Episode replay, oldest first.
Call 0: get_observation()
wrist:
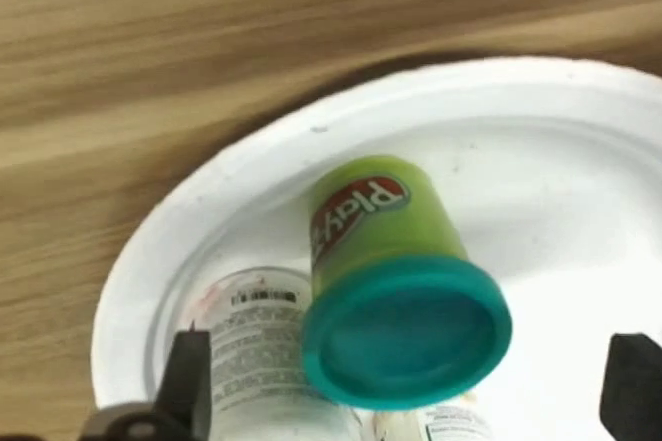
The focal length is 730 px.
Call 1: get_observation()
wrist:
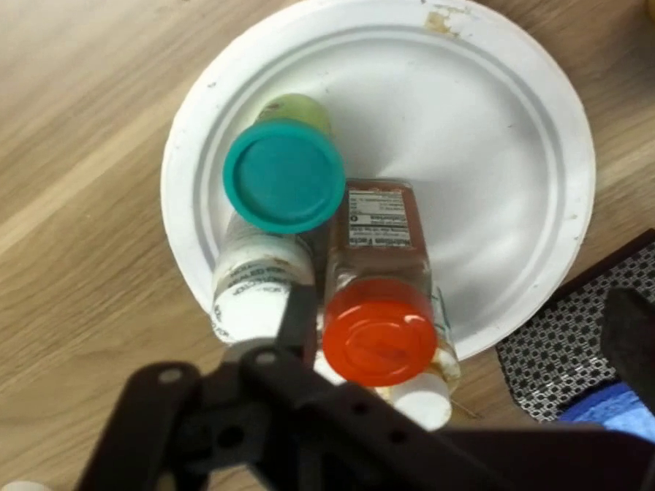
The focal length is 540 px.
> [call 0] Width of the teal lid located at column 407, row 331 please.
1.9 in
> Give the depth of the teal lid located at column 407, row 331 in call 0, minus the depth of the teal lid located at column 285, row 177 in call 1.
-1.9 in
